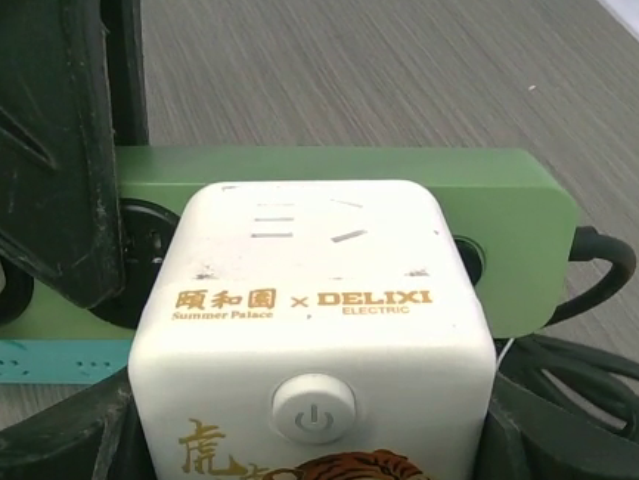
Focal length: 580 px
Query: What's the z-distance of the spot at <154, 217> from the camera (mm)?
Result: Roughly 137 millimeters.
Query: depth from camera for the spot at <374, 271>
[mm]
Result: Roughly 96 millimeters.
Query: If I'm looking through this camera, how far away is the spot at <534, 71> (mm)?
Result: Roughly 497 millimeters.
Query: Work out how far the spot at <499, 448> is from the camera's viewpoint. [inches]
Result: Roughly 4 inches.
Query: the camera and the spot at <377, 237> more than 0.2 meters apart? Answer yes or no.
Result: No.
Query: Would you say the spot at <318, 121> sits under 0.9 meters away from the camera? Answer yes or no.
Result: Yes.
